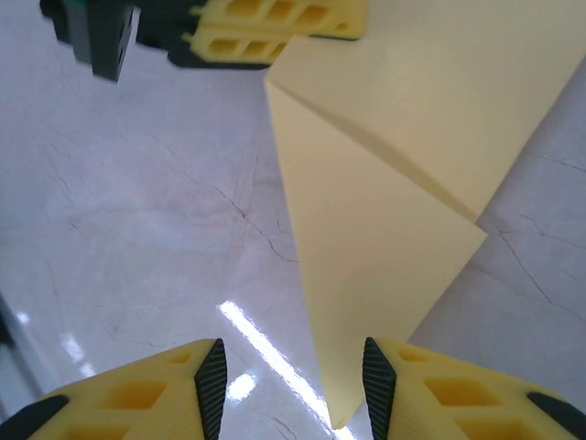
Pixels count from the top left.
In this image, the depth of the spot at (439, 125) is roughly 0.14 meters.
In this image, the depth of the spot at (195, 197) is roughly 0.20 meters.
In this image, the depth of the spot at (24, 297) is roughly 0.23 meters.
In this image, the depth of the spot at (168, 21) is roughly 0.10 meters.
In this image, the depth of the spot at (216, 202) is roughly 0.19 meters.
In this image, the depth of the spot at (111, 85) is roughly 0.23 meters.
